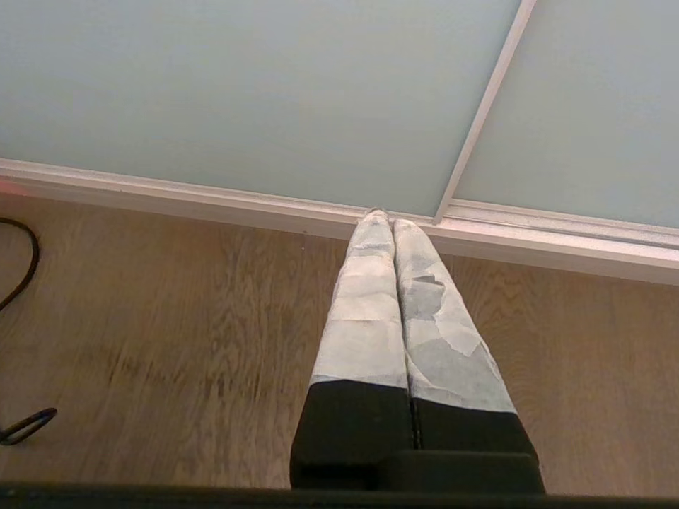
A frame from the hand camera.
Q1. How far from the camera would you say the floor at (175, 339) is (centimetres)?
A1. Its depth is about 72.9 centimetres.

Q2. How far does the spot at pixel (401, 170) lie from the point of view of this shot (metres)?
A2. Roughly 0.652 metres from the viewpoint.

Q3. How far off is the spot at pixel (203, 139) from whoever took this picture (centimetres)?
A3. 65.3 centimetres.

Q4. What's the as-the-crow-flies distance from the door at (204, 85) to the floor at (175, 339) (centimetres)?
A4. About 39.7 centimetres apart.

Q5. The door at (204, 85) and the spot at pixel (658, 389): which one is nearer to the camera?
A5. Looks like the door at (204, 85).

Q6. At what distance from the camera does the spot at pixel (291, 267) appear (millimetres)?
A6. 790 millimetres.

